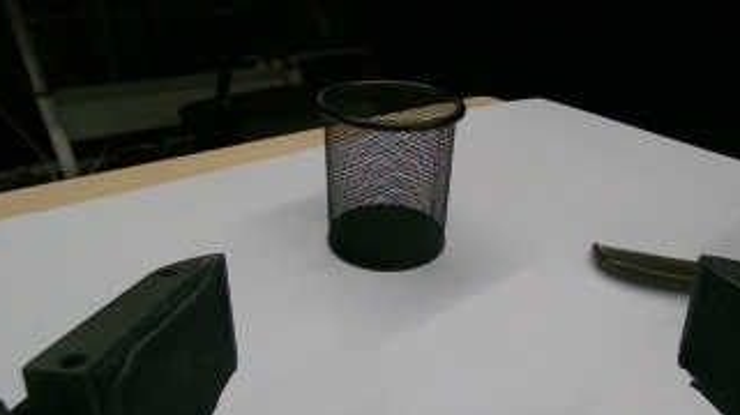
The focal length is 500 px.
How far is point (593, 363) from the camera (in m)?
0.271
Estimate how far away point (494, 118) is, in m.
0.610
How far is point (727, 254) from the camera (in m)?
0.376
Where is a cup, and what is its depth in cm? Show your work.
Pixel: (397, 236)
Edges: (391, 81), (391, 270)
Size in the image = 270 - 81 = 189 px
Real size: about 12.9 cm
Depth = focal length * real size / size in the image = 500 * 12.9 / 189 = 34.1 cm
